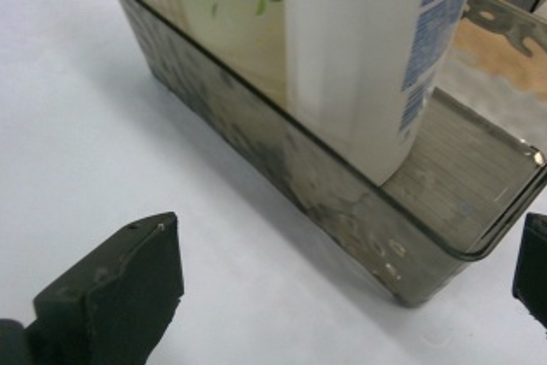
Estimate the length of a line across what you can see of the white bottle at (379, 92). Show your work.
Physical span ≈ 6.8 cm
Endpoints: (288, 92), (429, 92)
Apparent span = 429 − 288 = 141 px
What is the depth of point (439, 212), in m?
0.230
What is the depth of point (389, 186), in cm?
23.8
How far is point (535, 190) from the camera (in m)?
0.152
